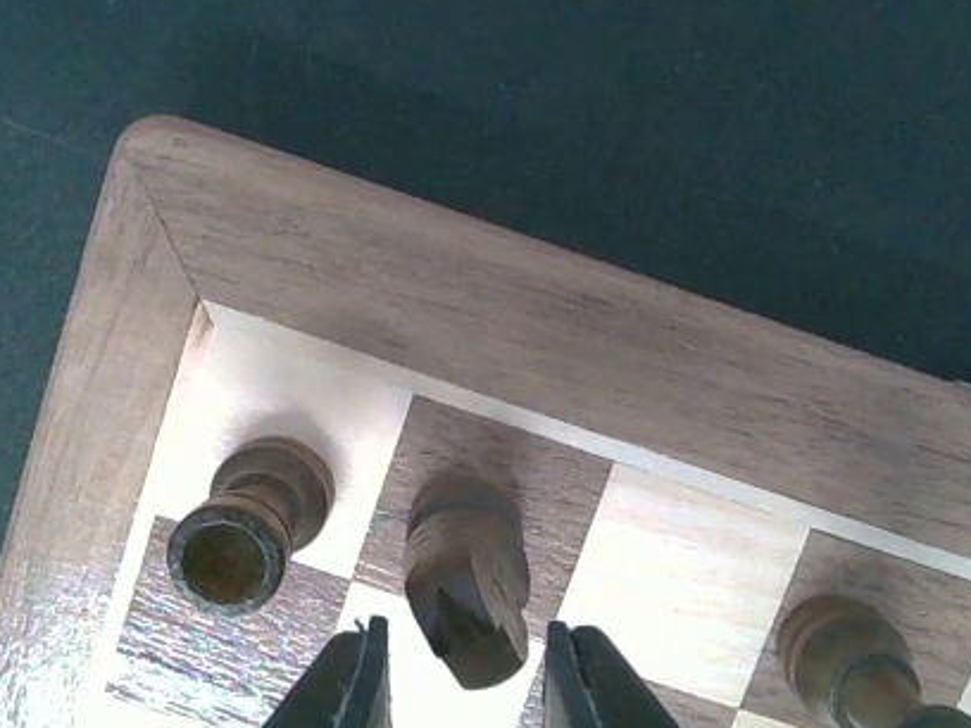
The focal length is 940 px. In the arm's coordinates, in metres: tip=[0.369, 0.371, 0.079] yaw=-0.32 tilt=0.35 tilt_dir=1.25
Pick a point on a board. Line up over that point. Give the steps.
Board: at (113, 695)
Where the gripper would land: (466, 656)
Offset right in the image ~ -0.054 m
Offset up in the image ~ -0.023 m
Image right, in the arm's axes = (cos(yaw), sin(yaw)) = (cos(-0.32), sin(-0.32)) = (0.949, -0.315)
Image up, in the arm's axes = (-sin(yaw), cos(yaw)) = (0.315, 0.949)
Move = offset right * image right + offset up * image up = -0.054 * (0.949, -0.315) + (-0.023) * (0.315, 0.949) = (-0.058, -0.005) m
New position = tip + move = (0.369, 0.371) + (-0.058, -0.005) = (0.311, 0.366) m
Distance to move = sqrt((-0.058)**2 + (-0.005)**2) = 0.058 m
Lined up already (within 0.02 m)? 0.058 >= 0.02, so no
